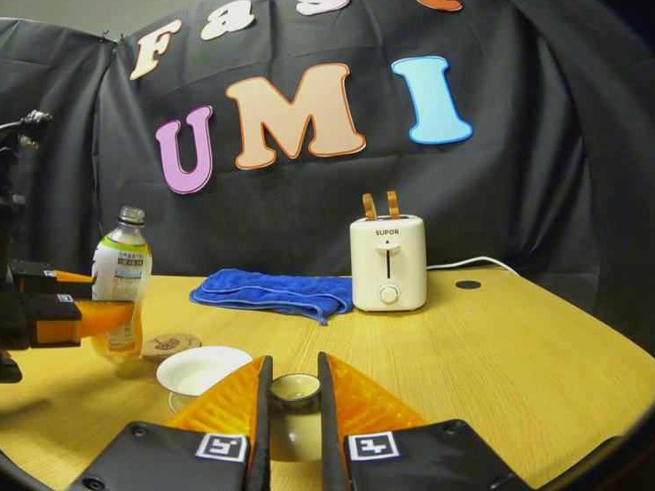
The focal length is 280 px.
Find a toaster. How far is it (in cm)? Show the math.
Pixel: (387, 261)
Edges: (350, 252), (427, 250)
Apparent size = sqrt((427 - 350)**2 + (252 - 250)**2) = 77 px
Physical size ~ 12.3 cm
Depth = focal length * physical size / apparent size = 280 * 12.3 / 77 = 44.7 cm
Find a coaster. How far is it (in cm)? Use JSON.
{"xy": [169, 346], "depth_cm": 34.0}
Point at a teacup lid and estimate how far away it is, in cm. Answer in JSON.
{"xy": [295, 388], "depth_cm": 11.7}
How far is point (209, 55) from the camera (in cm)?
84.8
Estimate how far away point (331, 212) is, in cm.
77.0
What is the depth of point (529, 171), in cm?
48.3
